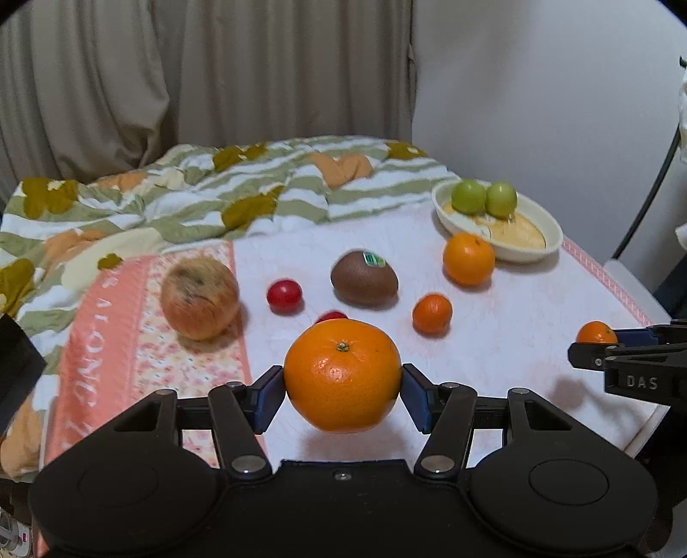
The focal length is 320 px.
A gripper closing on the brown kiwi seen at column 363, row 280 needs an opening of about 6 cm.
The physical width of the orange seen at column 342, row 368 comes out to 5 cm.
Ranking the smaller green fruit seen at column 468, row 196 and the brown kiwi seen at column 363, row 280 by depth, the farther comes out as the smaller green fruit.
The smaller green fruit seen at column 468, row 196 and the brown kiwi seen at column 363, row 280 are 25 cm apart.
